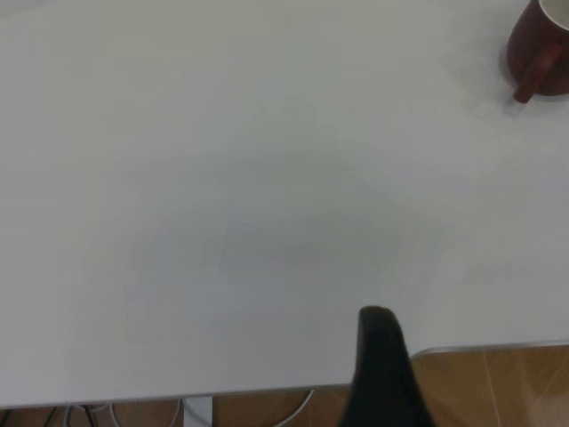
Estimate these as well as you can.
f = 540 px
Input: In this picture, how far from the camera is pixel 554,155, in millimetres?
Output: It's about 530mm away.
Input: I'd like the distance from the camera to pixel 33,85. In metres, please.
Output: Approximately 0.577m.
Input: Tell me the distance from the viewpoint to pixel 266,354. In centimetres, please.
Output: About 45.5cm.
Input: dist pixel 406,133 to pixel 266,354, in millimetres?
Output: Best guess: 256mm.
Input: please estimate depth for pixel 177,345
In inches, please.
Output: It's 18.1in away.
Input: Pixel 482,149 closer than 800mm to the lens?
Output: Yep
